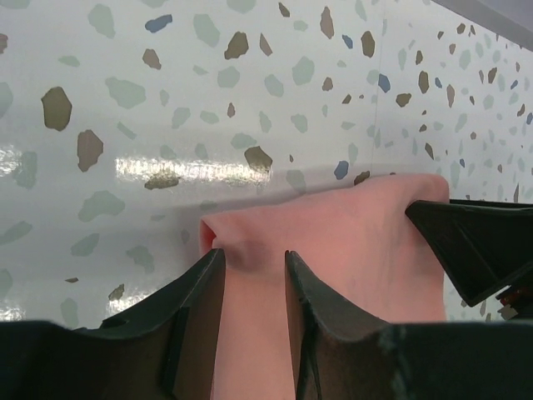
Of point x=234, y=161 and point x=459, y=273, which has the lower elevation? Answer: point x=234, y=161
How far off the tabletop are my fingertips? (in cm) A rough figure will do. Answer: 6 cm
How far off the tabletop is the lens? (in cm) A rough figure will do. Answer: 19 cm
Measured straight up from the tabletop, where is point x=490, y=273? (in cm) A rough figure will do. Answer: 9 cm
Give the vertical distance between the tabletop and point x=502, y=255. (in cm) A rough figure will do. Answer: 9 cm
